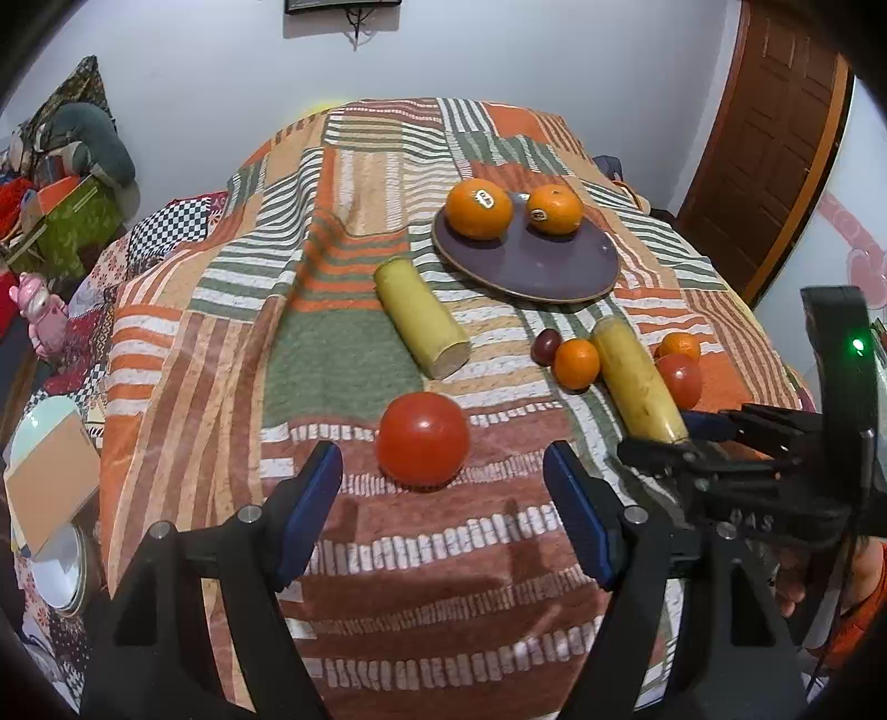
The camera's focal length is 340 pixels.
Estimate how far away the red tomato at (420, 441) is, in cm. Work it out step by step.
True size ≈ 4.7 cm
Edge pixels: (375, 441), (470, 441)
Apparent size = 470 − 375 = 95 px
Depth = focal length × true size ÷ apparent size = 340 × 4.7 ÷ 95 = 16.8 cm
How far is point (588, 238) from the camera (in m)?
0.340
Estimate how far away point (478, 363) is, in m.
0.236
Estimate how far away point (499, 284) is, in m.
0.270
